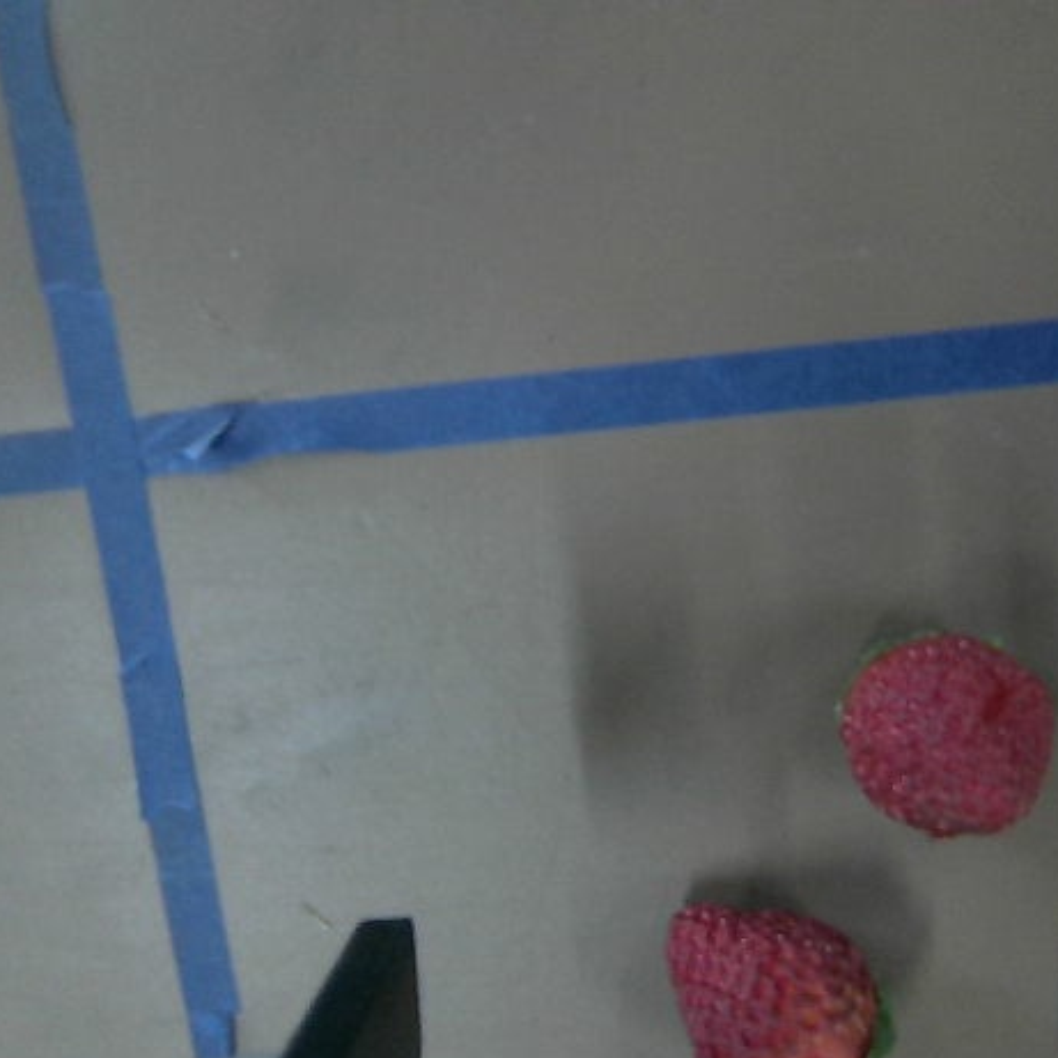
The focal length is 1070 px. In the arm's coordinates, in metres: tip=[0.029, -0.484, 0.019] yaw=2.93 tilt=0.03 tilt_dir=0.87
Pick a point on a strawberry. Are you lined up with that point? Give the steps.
Strawberry: at (783, 1015)
Going straight down, the gripper lands at: (726, 872)
Gap right in the picture ≈ 0.007 m
Gap up in the picture ≈ -0.013 m
Picture right, in the arm's axes = (cos(yaw), sin(yaw)) = (cos(2.93), sin(2.93)) = (-0.978, 0.210)
Picture up, in the arm's axes = (-sin(yaw), cos(yaw)) = (-0.210, -0.978)
Move = gap right × picture right + gap up × picture up = 0.007 × (-0.978, 0.210) + (-0.013) × (-0.210, -0.978) = (-0.004, 0.014) m
Target = tip + move = (0.029, -0.484) + (-0.004, 0.014) = (0.025, -0.470) m
Length of the move = √((-0.004)² + 0.014²) = 0.015 m
Lined up (within 0.02 m)? 0.015 < 0.02, so yes
